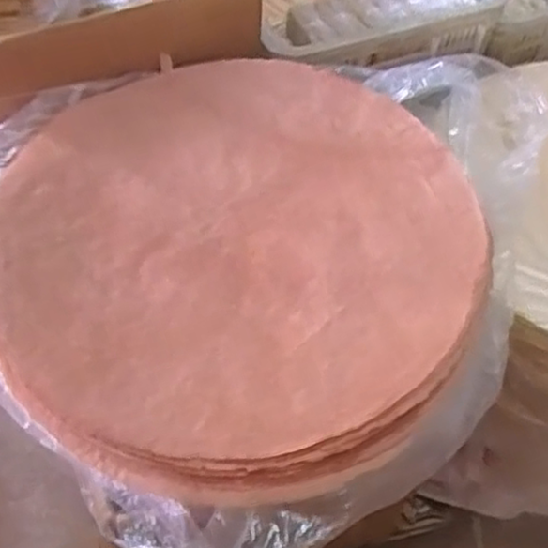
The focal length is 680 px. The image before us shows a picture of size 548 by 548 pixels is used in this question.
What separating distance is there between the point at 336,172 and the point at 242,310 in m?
0.213

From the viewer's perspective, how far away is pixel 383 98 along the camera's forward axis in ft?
2.932

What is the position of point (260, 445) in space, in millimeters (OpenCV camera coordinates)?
(-13, 159, 613)

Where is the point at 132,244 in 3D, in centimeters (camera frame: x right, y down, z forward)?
(-15.7, -3.0, 75.6)

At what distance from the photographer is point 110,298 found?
27.82 inches

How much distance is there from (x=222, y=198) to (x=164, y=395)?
0.257 metres

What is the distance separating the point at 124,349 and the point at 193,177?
0.830 ft

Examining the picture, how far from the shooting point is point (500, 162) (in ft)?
2.731

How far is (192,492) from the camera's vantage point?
0.605m

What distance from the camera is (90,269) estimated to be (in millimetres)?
725

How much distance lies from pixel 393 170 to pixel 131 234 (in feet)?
1.007

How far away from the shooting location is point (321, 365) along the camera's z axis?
651 mm

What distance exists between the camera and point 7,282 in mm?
686

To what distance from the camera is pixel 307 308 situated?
697 mm

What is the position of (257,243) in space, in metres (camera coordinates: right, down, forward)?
(-0.019, -0.031, 0.753)

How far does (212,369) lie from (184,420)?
0.056 metres

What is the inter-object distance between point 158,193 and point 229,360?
0.245 meters

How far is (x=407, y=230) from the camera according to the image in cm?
74.3
